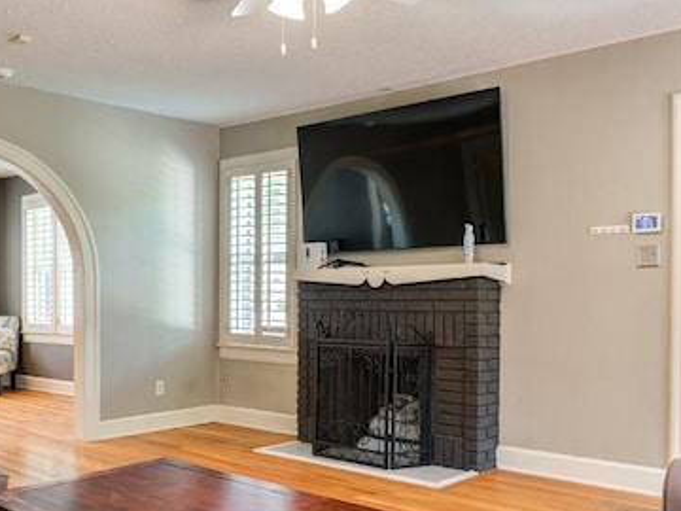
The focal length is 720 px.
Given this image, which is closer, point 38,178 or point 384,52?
point 384,52

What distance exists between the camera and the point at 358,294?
16.7 ft

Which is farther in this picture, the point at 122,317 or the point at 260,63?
the point at 122,317

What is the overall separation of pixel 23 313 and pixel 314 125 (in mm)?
4854

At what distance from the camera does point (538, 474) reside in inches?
175

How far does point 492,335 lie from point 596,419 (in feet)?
2.54

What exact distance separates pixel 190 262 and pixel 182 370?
0.92m

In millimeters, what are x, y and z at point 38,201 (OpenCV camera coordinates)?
(-3491, -621, 8245)

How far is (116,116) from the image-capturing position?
18.5 ft

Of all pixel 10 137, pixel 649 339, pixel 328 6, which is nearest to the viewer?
pixel 328 6

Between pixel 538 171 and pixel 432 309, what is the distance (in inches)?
42.6

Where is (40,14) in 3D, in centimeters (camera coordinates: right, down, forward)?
(-154, -124, 370)

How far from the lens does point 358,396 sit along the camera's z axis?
16.6ft

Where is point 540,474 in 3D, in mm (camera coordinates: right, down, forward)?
(1216, 1337, 4430)

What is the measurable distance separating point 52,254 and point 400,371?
4.98 metres

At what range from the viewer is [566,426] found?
4376 millimetres

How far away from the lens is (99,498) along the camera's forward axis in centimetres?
226

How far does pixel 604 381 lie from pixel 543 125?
1580 millimetres

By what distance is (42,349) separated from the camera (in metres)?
8.17

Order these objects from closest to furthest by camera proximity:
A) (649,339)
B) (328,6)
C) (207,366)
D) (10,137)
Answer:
1. (328,6)
2. (649,339)
3. (10,137)
4. (207,366)

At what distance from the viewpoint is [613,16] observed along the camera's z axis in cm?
385

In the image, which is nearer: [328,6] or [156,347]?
[328,6]

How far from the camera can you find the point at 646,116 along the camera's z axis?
4.16 m
